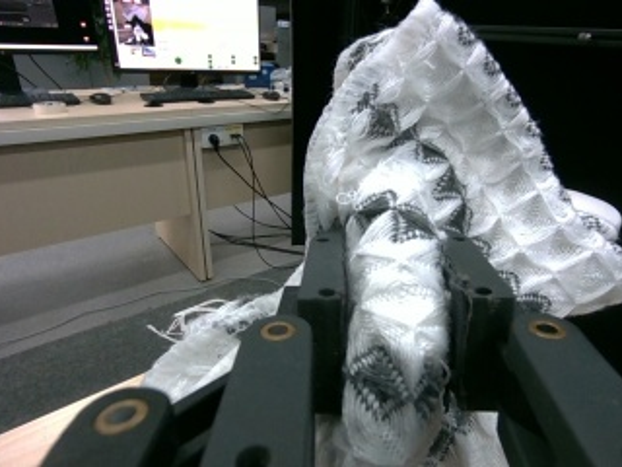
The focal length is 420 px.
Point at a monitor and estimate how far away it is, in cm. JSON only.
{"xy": [191, 41], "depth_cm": 173.3}
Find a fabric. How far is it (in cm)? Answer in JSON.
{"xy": [428, 168], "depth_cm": 11.6}
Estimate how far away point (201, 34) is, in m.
1.735
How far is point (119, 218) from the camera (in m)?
1.504
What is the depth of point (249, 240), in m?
2.148
